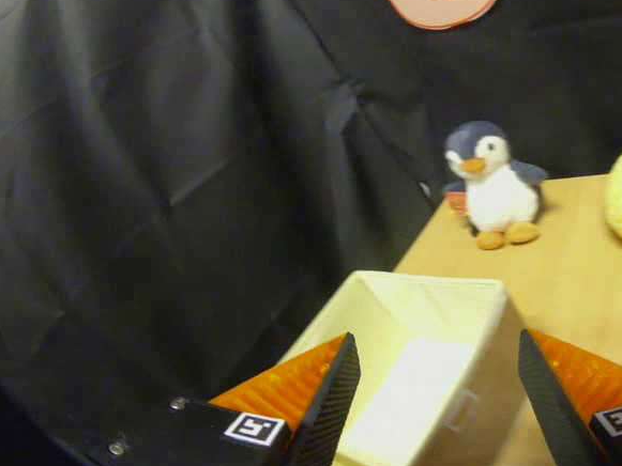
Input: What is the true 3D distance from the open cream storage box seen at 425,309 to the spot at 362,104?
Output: Estimated: 759 millimetres.
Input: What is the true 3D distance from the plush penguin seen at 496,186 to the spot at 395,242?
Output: Estimated: 595 millimetres.
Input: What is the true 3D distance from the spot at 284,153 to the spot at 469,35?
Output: Estimated: 588 millimetres.
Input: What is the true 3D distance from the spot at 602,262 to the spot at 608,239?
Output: Estimated: 51 millimetres.
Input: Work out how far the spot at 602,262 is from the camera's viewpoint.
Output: Looks like 359 millimetres.
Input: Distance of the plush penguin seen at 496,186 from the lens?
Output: The depth is 488 millimetres.
